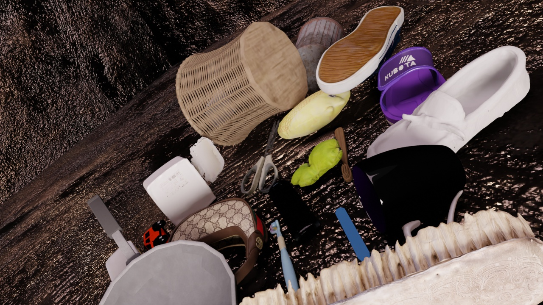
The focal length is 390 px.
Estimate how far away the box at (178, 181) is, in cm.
75.7
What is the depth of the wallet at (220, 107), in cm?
112.7
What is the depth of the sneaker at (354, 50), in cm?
76.4
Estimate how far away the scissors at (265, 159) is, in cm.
72.2
